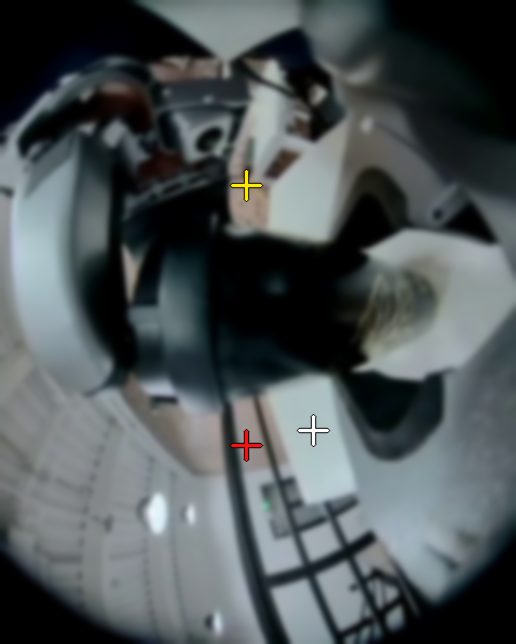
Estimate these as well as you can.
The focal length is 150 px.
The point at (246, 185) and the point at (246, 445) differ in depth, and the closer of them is the point at (246, 185).
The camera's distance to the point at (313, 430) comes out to two hundred sixty-four millimetres.
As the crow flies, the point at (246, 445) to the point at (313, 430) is three thousand one hundred seven millimetres.
